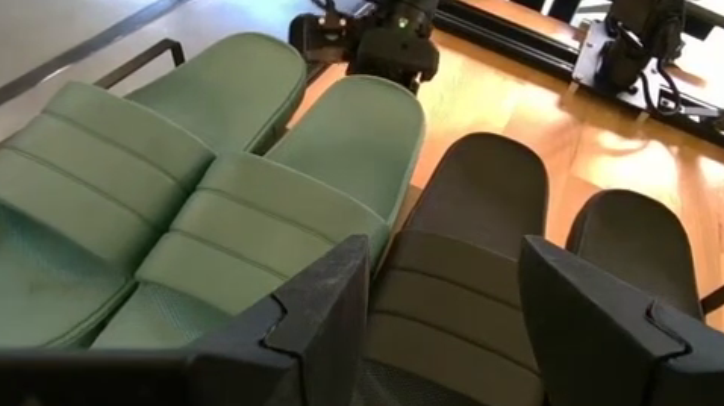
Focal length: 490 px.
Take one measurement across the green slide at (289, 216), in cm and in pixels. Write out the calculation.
Actual span ≈ 20.0 cm
Edge pixels: (94, 342), (422, 132)
Span in the image = sqrt((422 - 94)^2 + (342 - 132)^2) = 389 px
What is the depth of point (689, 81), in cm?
79.4
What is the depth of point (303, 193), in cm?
22.3
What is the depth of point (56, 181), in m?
0.199
